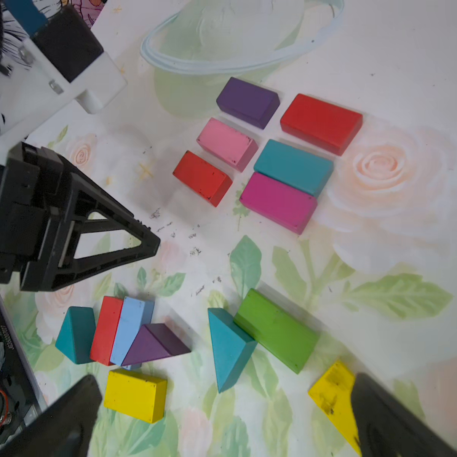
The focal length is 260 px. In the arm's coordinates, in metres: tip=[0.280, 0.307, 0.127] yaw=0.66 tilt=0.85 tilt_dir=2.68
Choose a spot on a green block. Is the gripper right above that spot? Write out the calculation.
Green block: pixel (277, 328)
Going straight down, the gripper lands at: (288, 352)
Error right in the picture ≈ -0.008 m
Error up in the picture ≈ 0.015 m
Picture right, in the arm's axes = (cos(yaw), sin(yaw)) = (cos(0.66), sin(0.66)) = (0.790, 0.613)
Picture up, in the arm's axes = (-sin(yaw), cos(yaw)) = (-0.613, 0.790)
Move = error right × picture right + error up × picture up = -0.008 × (0.790, 0.613) + 0.015 × (-0.613, 0.790) = (-0.016, 0.007) m
New position = tip + move = (0.280, 0.307) + (-0.016, 0.007) = (0.264, 0.314) m
Length of the move = √((-0.016)² + 0.007²) = 0.017 m
Lined up (within 0.02 m)? 0.017 < 0.02, so yes
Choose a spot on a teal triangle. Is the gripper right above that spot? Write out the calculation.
Teal triangle: pixel (229, 348)
Going straight down, the gripper lands at: (288, 352)
Error right in the picture ≈ -0.040 m
Error up in the picture ≈ 0.001 m
Picture right, in the arm's axes = (cos(yaw), sin(yaw)) = (cos(0.66), sin(0.66)) = (0.790, 0.613)
Picture up, in the arm's axes = (-sin(yaw), cos(yaw)) = (-0.613, 0.790)
Move = error right × picture right + error up × picture up = -0.040 × (0.790, 0.613) + 0.001 × (-0.613, 0.790) = (-0.032, -0.024) m
New position = tip + move = (0.280, 0.307) + (-0.032, -0.024) = (0.248, 0.283) m
Length of the move = √((-0.032)² + (-0.024)²) = 0.040 m
Lined up (within 0.02 m)? 0.040 ≥ 0.02, so no
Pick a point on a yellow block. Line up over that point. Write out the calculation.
Yellow block: pixel (334, 396)
Going straight down, the gripper lands at: (288, 352)
Error right in the picture ≈ 0.028 m
Error up in the picture ≈ -0.023 m
Picture right, in the arm's axes = (cos(yaw), sin(yaw)) = (cos(0.66), sin(0.66)) = (0.790, 0.613)
Picture up, in the arm's axes = (-sin(yaw), cos(yaw)) = (-0.613, 0.790)
Move = error right × picture right + error up × picture up = 0.028 × (0.790, 0.613) + (-0.023) × (-0.613, 0.790) = (0.036, -0.001) m
New position = tip + move = (0.280, 0.307) + (0.036, -0.001) = (0.316, 0.306) m
Length of the move = √(0.036² + (-0.001)²) = 0.036 m
Lined up already (within 0.02 m)? 0.036 ≥ 0.02, so no
